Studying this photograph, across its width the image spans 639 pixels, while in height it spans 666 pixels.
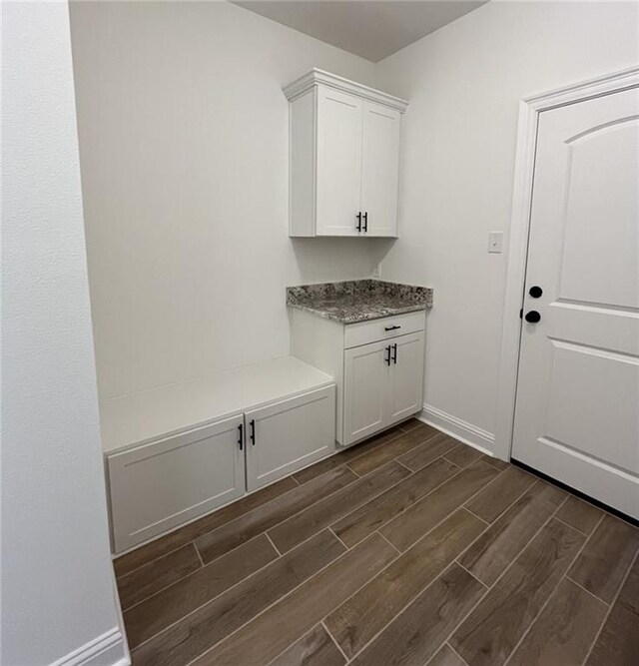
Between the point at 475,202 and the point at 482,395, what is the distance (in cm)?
119

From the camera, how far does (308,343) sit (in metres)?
2.66

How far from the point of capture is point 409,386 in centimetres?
277

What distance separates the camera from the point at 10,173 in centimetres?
88

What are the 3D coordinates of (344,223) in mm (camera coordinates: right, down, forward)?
(164, -707, 2564)

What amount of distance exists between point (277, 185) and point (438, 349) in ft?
5.07

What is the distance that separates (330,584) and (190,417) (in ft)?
3.11

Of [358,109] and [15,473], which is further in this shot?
[358,109]

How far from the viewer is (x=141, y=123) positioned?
80.3 inches

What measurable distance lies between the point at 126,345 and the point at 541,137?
244 cm

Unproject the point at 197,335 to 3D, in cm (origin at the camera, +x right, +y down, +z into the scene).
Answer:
(-74, 2, 241)

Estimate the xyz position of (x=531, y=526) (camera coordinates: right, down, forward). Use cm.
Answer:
(100, 91, 188)

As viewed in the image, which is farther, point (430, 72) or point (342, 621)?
point (430, 72)

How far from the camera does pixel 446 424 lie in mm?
2752

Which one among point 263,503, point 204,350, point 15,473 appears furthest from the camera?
point 204,350

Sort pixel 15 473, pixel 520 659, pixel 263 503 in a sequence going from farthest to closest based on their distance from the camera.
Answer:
1. pixel 263 503
2. pixel 520 659
3. pixel 15 473

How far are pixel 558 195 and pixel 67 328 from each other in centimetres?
220

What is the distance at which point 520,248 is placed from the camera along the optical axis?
2.18 meters

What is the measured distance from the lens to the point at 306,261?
2.82m

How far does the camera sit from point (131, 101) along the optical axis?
2.00m

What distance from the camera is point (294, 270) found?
2.77 meters

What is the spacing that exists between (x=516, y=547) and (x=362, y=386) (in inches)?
43.8
